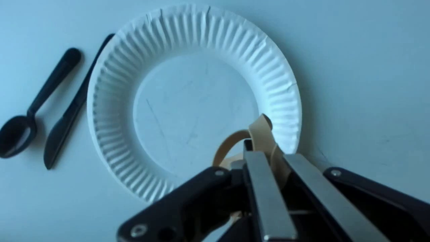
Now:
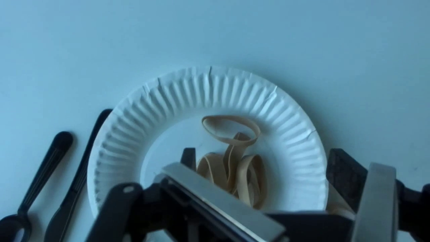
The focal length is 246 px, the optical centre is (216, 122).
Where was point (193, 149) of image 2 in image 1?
on the gripper
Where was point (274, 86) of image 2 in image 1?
[265, 36]
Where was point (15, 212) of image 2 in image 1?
[24, 113]
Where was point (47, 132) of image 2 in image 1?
[57, 47]
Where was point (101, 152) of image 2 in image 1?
[102, 70]
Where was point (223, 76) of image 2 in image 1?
[220, 18]
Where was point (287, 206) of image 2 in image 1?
hidden
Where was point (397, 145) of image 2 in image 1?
[373, 114]
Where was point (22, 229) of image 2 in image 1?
[28, 128]
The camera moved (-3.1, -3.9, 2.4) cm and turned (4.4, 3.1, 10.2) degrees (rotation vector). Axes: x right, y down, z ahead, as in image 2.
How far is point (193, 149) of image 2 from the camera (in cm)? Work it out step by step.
In image 1: it moves with the camera, so can't triangulate
Depth ≈ 15.1 cm
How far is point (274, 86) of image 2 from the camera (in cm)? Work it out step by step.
In image 1: (265, 36)
Lens distortion: small
With the camera's turn undone = (265, 36) rotated by (-4.4, -3.1, -10.2) degrees = (237, 51)
Disparity in x = 237 - 274 = -37 px
Pixels from centre = 237 - 216 = 21 px
Depth = (focal length × move right - pixels from centre × move ahead) / disparity = (246 × (-3.1) - 21 × 2.4) / (-37) = (-762.6 - 50.4) / (-37) = -813 / (-37) = 22.0 cm
